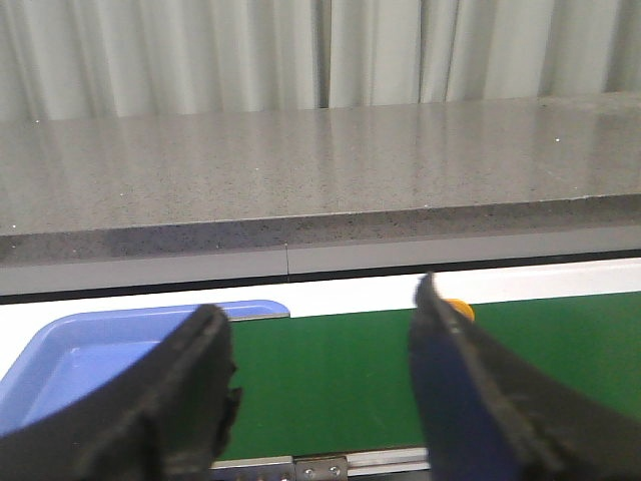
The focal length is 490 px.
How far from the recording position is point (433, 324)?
10.0cm

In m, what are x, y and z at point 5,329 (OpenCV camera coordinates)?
(-0.366, 0.128, 0.573)

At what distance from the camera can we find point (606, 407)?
7.2cm

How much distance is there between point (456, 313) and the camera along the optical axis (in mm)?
100

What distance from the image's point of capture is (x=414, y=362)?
113 mm

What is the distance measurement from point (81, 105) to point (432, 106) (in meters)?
0.828

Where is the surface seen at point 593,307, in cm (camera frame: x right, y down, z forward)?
(24.3, 7.9, 44.3)

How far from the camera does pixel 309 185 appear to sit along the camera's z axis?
0.699 m

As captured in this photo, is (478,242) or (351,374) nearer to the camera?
(351,374)

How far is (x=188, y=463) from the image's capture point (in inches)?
3.52

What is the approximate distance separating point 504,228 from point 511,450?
595 millimetres

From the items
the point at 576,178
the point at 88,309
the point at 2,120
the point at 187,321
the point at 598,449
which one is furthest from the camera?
the point at 2,120

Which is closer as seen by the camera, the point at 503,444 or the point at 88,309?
the point at 503,444

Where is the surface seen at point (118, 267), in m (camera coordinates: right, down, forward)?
(-0.254, 0.061, 0.620)

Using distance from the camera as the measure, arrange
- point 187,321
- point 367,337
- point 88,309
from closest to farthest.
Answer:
1. point 187,321
2. point 367,337
3. point 88,309

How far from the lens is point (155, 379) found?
82 millimetres

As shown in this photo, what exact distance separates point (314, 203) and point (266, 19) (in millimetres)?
672

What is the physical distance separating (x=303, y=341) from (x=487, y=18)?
1042mm

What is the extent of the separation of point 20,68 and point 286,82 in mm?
607

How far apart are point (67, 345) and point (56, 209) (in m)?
0.209

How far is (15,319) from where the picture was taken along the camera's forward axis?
0.592 m

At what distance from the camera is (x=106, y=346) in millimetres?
535
